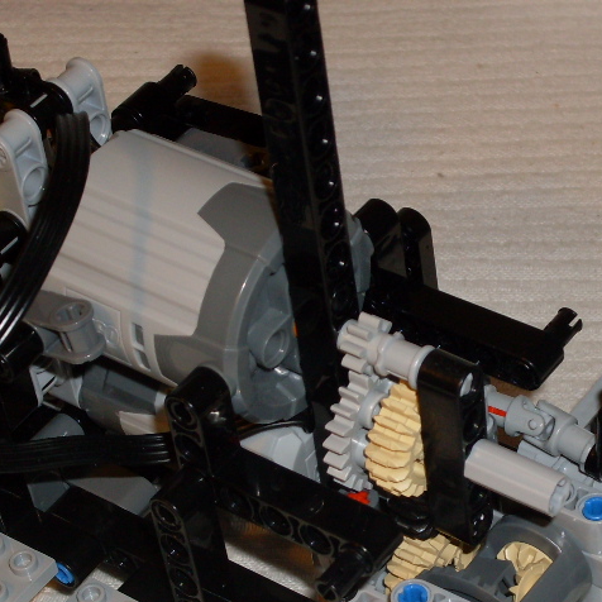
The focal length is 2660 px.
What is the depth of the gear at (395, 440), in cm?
43.7
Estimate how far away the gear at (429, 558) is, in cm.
46.0
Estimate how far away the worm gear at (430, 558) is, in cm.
46.0
